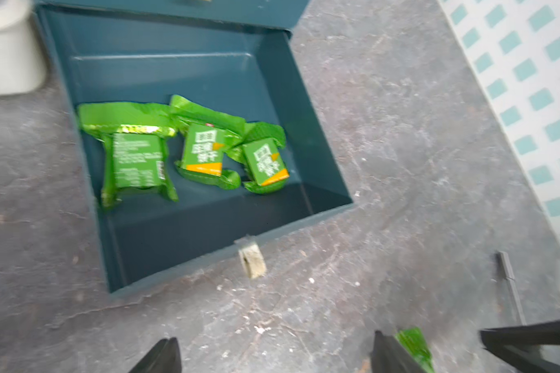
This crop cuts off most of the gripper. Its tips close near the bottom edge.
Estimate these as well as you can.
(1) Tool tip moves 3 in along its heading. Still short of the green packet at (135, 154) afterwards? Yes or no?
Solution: Yes
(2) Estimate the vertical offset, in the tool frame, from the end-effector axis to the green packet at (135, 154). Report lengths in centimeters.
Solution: Up: 2.2 cm
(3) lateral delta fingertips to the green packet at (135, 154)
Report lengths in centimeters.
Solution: Left: 10.7 cm
